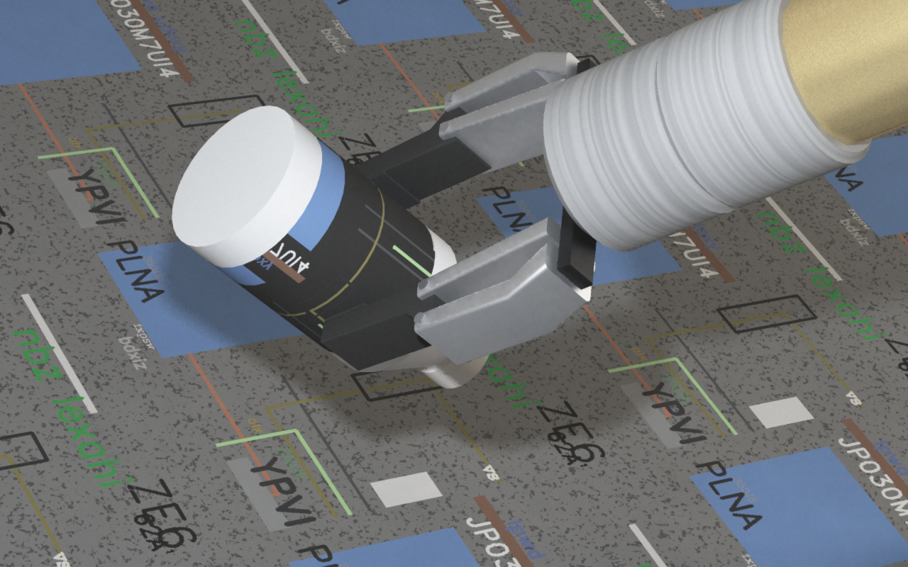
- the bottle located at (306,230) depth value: 102cm
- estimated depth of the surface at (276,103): 151cm
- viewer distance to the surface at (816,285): 150cm
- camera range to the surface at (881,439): 141cm
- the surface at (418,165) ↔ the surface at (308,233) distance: 7cm
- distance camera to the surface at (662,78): 95cm
